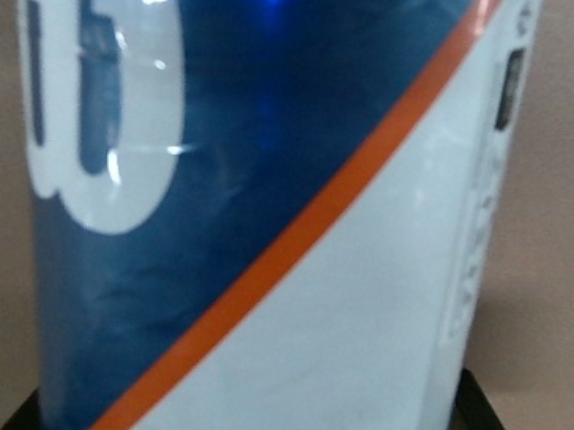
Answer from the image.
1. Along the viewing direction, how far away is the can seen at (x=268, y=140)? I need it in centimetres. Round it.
Roughly 7 cm from the viewpoint.
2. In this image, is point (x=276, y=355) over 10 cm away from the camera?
no
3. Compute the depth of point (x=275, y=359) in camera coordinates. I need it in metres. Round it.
0.09 m or so.
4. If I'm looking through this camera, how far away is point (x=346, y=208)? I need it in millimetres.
Maybe 79 mm.
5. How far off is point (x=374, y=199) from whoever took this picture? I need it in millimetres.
Approximately 80 mm.
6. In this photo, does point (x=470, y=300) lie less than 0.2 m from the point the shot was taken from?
yes
